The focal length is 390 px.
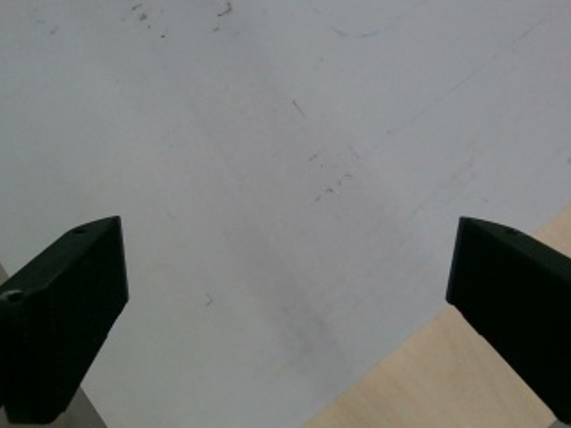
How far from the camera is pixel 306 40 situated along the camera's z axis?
0.307 m

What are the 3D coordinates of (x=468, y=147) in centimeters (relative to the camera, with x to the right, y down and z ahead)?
(14.0, -5.2, 31.1)

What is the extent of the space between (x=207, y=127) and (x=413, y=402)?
0.251 metres

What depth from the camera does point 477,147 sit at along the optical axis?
312mm

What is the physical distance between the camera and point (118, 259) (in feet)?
0.296

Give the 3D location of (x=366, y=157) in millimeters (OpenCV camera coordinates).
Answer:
(60, -42, 298)

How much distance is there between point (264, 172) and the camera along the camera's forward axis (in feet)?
0.934

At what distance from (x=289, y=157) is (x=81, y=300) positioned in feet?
0.747

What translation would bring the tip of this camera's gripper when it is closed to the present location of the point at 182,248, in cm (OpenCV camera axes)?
(-7.1, 1.8, 15.5)

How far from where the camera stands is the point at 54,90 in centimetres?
27.2

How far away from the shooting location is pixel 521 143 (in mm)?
318

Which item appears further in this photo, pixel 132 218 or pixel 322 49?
pixel 322 49

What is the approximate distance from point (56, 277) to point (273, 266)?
21.3cm

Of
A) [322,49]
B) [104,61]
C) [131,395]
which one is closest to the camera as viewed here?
[131,395]

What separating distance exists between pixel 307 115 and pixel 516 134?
0.165 metres

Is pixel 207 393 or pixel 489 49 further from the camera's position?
pixel 489 49

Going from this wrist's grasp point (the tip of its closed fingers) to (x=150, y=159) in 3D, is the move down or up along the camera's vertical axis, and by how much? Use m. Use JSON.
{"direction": "up", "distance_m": 0.046}

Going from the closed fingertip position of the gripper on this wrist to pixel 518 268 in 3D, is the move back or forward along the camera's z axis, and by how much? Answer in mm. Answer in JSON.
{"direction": "back", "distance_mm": 31}

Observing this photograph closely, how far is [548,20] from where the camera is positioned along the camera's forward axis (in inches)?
13.42

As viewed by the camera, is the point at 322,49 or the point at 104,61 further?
the point at 322,49

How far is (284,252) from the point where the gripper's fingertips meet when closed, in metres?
0.166

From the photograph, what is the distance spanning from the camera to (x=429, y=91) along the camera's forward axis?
31.4 centimetres

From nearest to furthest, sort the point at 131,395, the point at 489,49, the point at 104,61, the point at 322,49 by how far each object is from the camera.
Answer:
the point at 131,395 → the point at 104,61 → the point at 322,49 → the point at 489,49

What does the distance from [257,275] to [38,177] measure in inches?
6.74

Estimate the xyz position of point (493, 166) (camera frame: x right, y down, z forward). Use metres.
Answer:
(0.158, -0.036, 0.311)

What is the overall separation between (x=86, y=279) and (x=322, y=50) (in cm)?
28.0

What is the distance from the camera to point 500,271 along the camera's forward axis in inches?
3.38
